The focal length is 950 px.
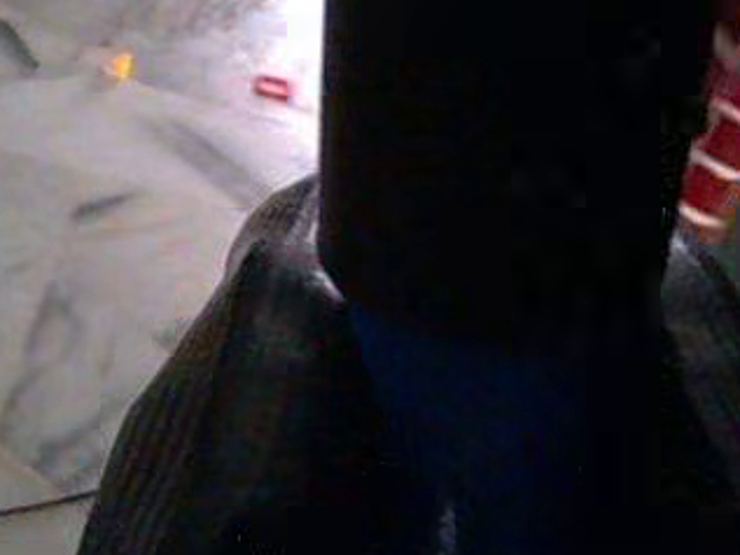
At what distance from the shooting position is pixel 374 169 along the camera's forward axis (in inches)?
2.44

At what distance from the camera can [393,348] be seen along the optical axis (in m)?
0.07

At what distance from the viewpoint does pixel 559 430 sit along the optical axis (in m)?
0.07

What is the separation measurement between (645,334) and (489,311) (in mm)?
13

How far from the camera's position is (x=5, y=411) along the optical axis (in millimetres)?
1053

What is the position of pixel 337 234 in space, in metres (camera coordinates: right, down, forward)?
(-0.002, -0.003, 0.067)

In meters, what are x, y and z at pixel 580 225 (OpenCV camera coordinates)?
(0.013, -0.003, 0.060)

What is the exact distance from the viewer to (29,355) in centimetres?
112.2

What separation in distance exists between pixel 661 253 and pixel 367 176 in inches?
0.83

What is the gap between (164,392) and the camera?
65 millimetres

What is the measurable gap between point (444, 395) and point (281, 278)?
1.4cm

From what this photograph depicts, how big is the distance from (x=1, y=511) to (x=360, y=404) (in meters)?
0.99

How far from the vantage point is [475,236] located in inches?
2.38

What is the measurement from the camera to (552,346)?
0.06 m

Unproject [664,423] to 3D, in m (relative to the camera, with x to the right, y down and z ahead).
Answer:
(0.019, 0.010, 0.065)

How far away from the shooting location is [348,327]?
67 millimetres

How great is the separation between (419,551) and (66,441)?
1041mm

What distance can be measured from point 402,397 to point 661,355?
0.02m
